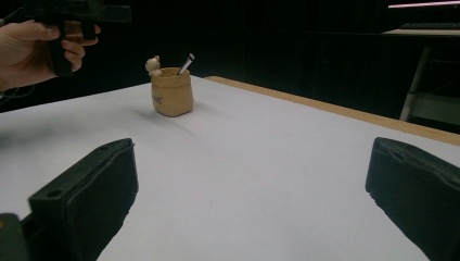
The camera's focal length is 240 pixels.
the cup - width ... 7.2 cm
